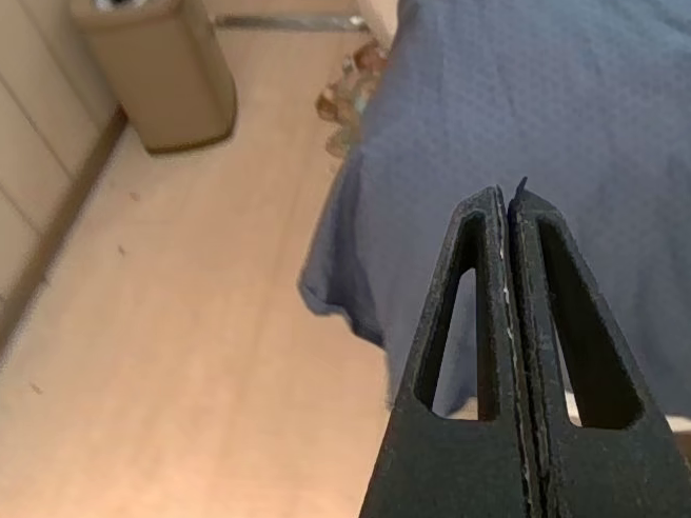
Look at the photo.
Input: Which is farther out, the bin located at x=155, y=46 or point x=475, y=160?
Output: bin located at x=155, y=46
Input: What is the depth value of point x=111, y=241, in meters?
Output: 1.29
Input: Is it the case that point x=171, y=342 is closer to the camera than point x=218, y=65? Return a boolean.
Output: true
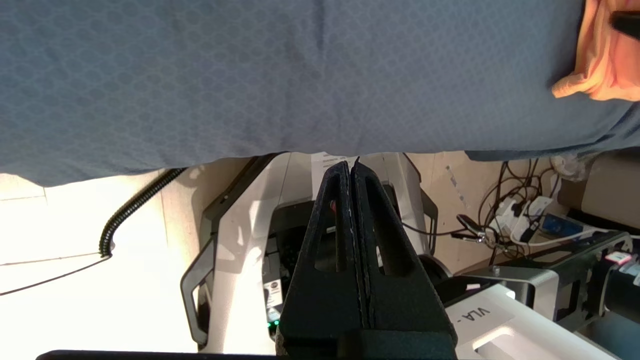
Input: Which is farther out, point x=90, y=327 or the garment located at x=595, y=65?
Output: point x=90, y=327
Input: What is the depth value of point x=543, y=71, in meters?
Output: 0.29
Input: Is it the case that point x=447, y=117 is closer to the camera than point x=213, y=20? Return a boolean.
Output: false
